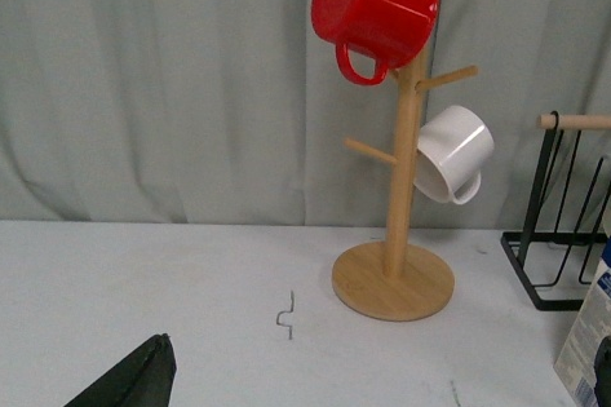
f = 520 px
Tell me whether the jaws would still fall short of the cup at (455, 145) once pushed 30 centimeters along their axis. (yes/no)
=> Yes.
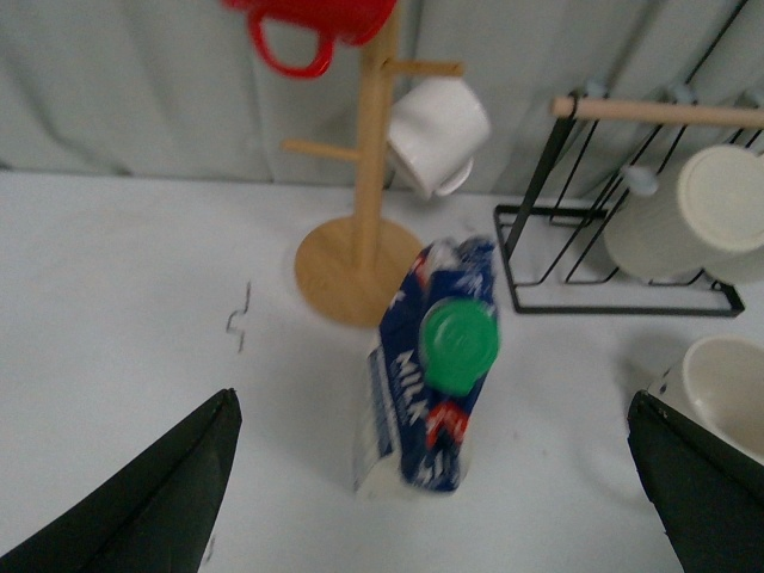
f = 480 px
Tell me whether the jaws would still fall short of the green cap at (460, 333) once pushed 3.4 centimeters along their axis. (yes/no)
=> Yes.
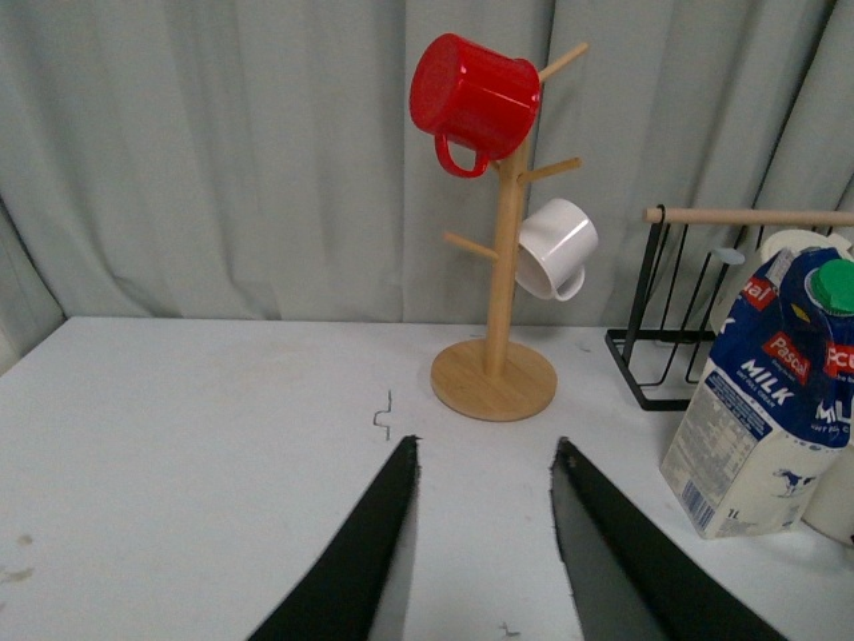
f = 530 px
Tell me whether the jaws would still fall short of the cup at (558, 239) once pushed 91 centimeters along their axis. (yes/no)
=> No.
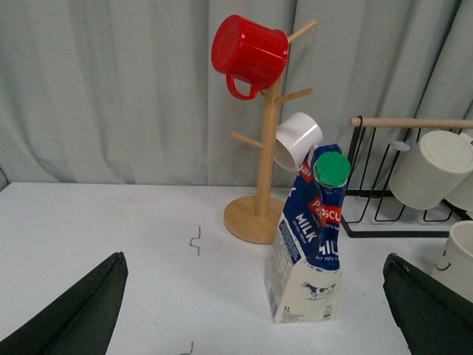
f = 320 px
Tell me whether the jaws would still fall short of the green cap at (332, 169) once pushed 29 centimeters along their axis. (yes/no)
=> No.
